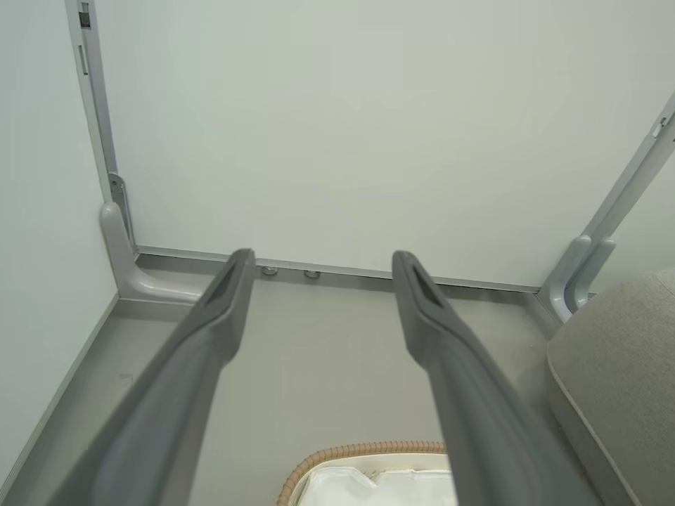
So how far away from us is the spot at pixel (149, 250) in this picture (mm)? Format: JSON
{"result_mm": 685}
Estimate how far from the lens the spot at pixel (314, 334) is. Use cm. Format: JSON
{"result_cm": 70.2}
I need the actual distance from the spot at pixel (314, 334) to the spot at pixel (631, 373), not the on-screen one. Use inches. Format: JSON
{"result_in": 19.5}
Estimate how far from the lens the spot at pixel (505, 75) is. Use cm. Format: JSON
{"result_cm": 55.0}
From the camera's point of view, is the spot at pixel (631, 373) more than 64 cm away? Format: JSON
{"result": false}
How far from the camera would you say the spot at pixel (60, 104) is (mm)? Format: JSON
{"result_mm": 354}
